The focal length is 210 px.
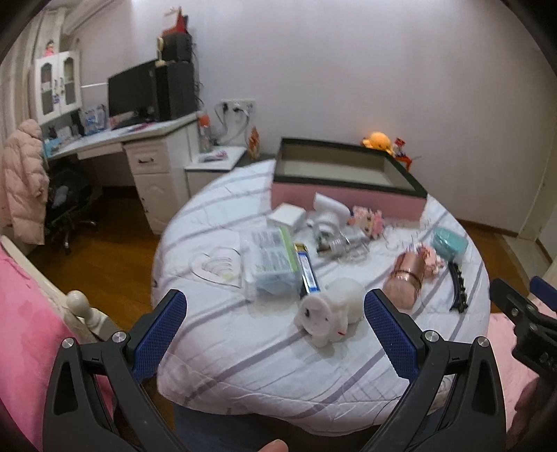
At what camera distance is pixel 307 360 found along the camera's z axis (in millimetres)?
165

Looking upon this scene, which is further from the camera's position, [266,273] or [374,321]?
[266,273]

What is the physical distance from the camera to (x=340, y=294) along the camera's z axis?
17.7 cm

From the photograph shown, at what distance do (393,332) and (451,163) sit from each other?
1937mm

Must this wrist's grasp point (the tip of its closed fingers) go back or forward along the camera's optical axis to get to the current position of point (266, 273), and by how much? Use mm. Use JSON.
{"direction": "forward", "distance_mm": 78}

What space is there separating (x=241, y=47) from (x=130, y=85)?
0.84 m

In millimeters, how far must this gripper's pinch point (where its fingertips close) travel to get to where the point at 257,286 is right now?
90

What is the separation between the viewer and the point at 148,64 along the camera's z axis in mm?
940

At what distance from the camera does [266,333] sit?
0.19 m

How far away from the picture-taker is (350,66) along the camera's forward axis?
1020 mm

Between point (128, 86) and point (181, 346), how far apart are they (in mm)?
1728

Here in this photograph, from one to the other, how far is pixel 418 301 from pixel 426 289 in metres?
0.03

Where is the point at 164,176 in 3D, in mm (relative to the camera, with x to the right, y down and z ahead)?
(-612, -294, 1071)

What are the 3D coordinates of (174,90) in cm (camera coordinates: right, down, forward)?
(-57.8, -81.3, 96.8)

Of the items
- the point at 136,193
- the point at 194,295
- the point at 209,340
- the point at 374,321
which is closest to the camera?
the point at 374,321

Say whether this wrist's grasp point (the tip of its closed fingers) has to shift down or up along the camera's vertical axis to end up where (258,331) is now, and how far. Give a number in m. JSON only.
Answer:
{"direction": "down", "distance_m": 0.063}

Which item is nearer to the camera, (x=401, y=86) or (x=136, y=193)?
(x=401, y=86)

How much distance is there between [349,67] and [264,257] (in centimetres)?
142.1

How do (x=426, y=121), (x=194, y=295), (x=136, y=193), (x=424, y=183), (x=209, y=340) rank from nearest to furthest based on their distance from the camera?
1. (x=209, y=340)
2. (x=194, y=295)
3. (x=426, y=121)
4. (x=424, y=183)
5. (x=136, y=193)

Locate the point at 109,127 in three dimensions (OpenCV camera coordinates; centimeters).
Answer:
(-146.3, -90.7, 133.8)

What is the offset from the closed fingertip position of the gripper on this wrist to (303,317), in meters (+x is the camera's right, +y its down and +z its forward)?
(0.028, 0.046, 0.054)

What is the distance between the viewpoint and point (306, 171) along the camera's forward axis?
469mm

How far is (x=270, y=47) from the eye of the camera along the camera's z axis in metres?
1.00

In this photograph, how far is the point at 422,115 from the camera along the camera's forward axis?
1106 millimetres

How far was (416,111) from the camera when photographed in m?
1.10

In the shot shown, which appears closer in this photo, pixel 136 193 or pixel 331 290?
pixel 331 290

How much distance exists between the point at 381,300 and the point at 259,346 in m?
0.13
